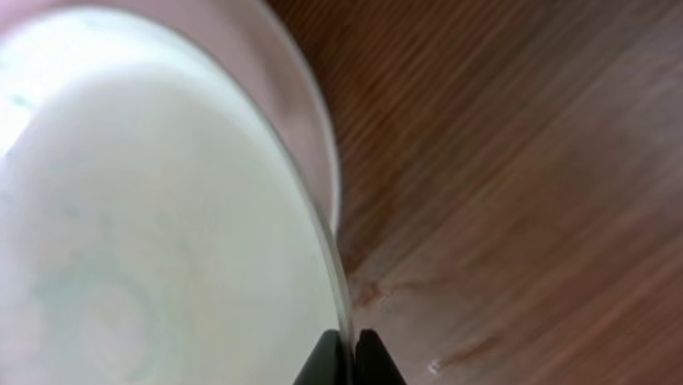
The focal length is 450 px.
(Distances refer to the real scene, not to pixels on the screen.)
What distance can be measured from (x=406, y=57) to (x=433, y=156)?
0.128 feet

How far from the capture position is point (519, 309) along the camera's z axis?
0.648 ft

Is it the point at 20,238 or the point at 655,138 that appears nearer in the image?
the point at 20,238

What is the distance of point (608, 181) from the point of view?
6.90 inches

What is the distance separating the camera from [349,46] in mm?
161

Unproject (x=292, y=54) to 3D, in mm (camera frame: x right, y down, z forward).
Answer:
(-18, -50, 162)

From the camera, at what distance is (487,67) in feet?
0.531

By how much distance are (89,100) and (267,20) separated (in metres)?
0.063

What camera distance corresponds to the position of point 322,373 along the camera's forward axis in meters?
0.072

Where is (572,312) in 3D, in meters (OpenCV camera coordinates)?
(0.102, 0.053, 0.197)

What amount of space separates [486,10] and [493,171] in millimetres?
60

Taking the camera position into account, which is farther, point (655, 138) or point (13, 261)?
point (655, 138)

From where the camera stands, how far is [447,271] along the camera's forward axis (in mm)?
192

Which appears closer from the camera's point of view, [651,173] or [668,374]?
[651,173]

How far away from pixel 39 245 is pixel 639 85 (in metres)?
0.214

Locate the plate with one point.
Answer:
[118,214]

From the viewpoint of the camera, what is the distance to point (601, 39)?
0.516ft

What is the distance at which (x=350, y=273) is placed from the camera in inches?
7.62
